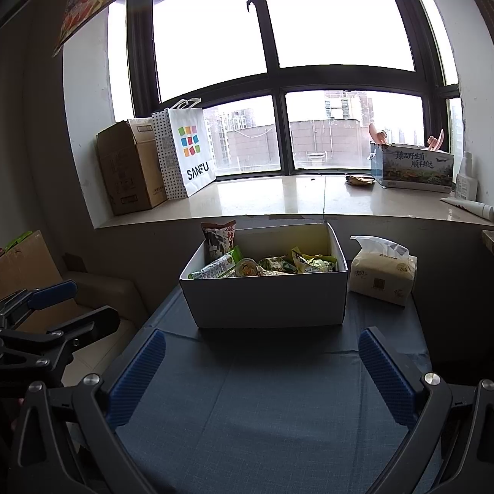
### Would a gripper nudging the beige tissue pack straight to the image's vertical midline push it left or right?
left

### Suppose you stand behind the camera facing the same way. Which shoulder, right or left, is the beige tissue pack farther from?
left

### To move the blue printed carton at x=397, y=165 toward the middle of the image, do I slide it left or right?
left

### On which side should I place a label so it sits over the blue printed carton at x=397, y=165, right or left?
right

